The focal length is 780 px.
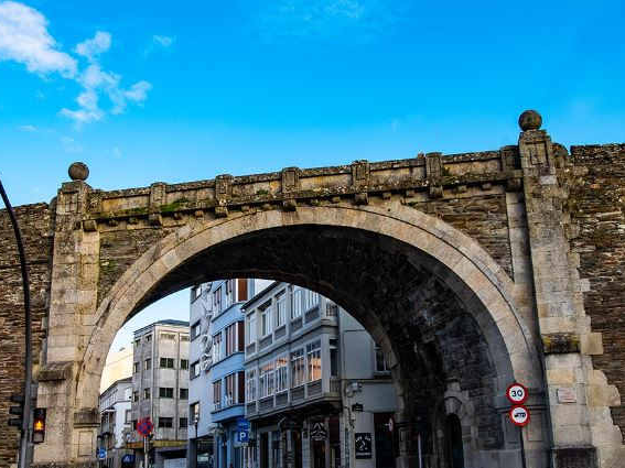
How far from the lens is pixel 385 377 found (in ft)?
86.8

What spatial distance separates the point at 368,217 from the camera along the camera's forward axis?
1601cm

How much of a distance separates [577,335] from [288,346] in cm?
1776

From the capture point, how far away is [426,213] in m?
15.9

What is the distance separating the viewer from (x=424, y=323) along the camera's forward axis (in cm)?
1841

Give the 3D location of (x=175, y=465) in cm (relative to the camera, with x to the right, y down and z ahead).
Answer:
(-946, 1602, 5393)

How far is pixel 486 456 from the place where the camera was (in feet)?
54.7

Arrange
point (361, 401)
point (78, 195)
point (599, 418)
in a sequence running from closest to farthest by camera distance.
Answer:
point (599, 418)
point (78, 195)
point (361, 401)

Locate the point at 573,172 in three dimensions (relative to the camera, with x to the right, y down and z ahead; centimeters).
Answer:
(528, -125, 1584)

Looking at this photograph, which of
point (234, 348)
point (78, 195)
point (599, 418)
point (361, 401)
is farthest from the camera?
point (234, 348)

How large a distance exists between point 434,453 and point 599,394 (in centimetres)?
584

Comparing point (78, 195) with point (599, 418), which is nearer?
point (599, 418)

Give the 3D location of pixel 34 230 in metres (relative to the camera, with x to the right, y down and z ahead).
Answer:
(-6.28, -0.07, 17.59)

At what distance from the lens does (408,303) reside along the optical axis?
18543 millimetres

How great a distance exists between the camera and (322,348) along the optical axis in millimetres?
27537

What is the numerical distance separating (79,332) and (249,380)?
1992cm

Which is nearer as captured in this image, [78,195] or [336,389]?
[78,195]

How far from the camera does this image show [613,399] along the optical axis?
568 inches

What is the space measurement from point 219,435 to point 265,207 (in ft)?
89.1

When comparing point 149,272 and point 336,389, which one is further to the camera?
point 336,389

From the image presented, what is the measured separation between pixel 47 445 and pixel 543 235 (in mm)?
10672

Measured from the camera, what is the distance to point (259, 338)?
3457cm

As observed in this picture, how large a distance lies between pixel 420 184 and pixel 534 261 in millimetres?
2718
